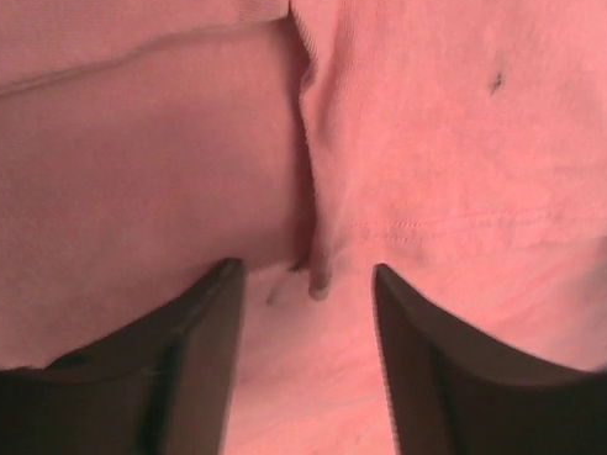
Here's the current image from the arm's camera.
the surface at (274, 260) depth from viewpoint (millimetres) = 158
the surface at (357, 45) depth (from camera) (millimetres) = 131
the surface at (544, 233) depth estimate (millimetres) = 218
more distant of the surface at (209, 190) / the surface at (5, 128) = surface at (209, 190)
